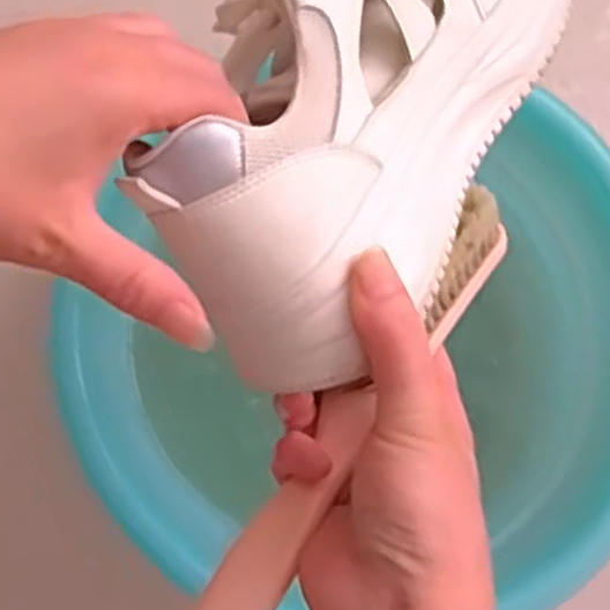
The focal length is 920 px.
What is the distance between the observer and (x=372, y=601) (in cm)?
30.2

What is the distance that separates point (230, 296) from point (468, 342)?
1.441 feet

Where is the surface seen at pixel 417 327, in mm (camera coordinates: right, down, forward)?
(36, 6, 310)

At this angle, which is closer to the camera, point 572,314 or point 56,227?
point 56,227

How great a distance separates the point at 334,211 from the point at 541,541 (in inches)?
14.20

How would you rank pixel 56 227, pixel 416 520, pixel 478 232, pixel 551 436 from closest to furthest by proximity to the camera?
pixel 56 227 < pixel 416 520 < pixel 478 232 < pixel 551 436

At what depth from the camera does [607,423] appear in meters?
0.599

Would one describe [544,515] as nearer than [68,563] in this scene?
Yes

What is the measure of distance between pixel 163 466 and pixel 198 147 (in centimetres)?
32.7

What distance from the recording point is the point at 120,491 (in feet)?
1.887

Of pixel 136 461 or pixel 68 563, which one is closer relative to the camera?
pixel 136 461

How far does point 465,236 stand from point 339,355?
0.275 ft

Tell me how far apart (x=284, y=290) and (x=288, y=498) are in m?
0.090

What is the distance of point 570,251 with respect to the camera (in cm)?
63.8

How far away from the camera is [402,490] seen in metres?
0.298

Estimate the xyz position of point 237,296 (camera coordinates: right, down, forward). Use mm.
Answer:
(-24, -3, 316)

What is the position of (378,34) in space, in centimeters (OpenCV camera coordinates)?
(2.9, -10.8, 36.2)

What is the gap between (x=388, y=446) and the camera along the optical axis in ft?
0.998

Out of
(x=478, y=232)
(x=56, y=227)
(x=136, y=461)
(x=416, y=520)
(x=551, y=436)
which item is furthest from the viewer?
(x=551, y=436)

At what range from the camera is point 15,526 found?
69.3 centimetres

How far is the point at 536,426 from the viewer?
0.654 metres

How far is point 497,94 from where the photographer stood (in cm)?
37.4
